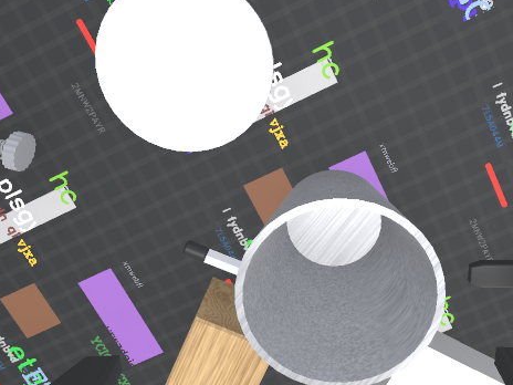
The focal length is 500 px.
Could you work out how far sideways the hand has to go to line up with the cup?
Roughly 16 millimetres right for the cup.
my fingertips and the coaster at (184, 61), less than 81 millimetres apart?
no
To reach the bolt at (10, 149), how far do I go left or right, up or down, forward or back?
You'd move 142 millimetres left, 15 millimetres up and 133 millimetres forward.
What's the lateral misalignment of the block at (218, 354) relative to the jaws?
43 millimetres left, approximately.
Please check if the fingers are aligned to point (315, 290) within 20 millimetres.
no
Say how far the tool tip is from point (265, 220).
151 millimetres, roughly.
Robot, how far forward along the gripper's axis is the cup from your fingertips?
Still 123 millimetres.
